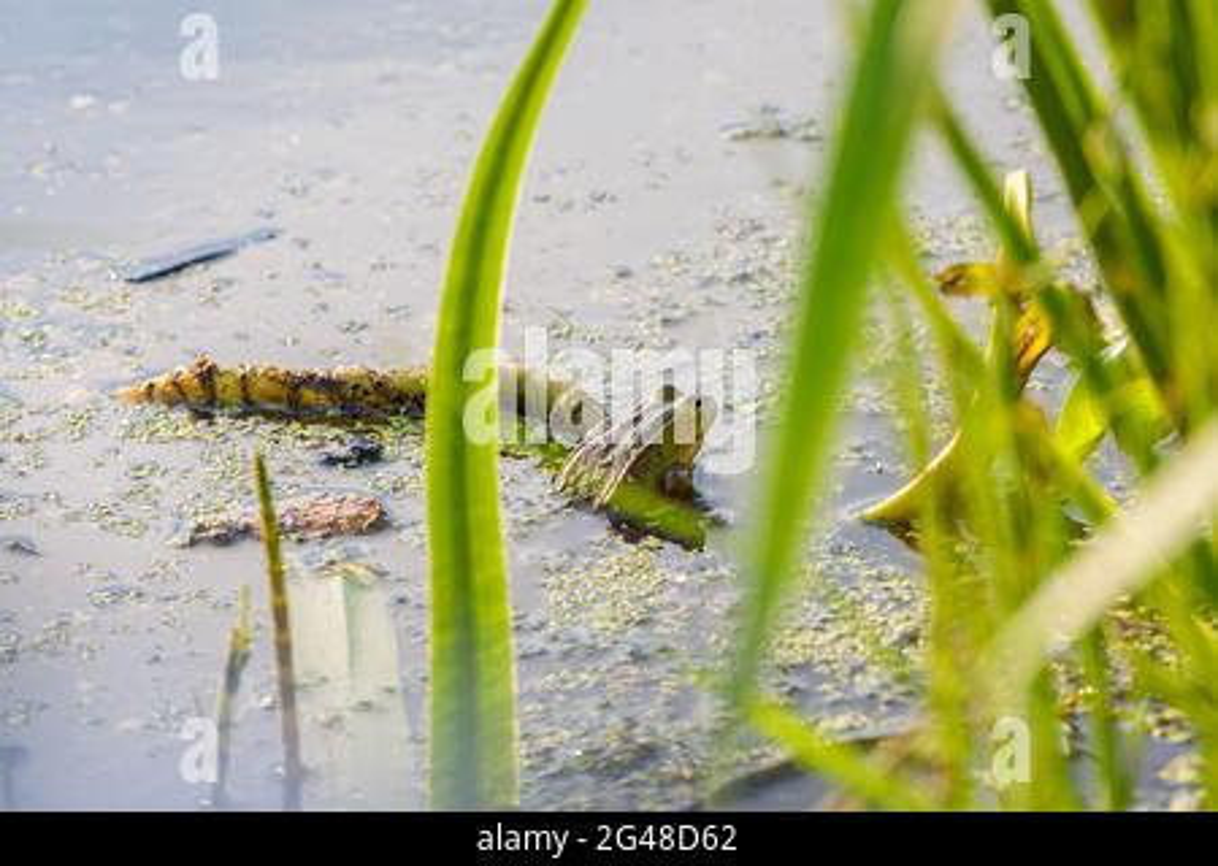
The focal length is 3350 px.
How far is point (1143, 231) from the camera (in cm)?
85.0
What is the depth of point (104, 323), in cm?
132.3
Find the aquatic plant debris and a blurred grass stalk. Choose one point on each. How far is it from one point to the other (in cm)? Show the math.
Aquatic plant debris: at (299, 520), depth ≈ 113.9 cm
Blurred grass stalk: at (280, 640), depth ≈ 91.8 cm
Offset in the image plane ≈ 3.1 cm
Depth offset = 113.9 - 91.8 = 22.1 cm
Straight-line distance = √(offset in the image plane² + depth offset²) = √(3.1² + 22.1²) = 22.3 cm
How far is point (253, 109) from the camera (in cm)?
152.4
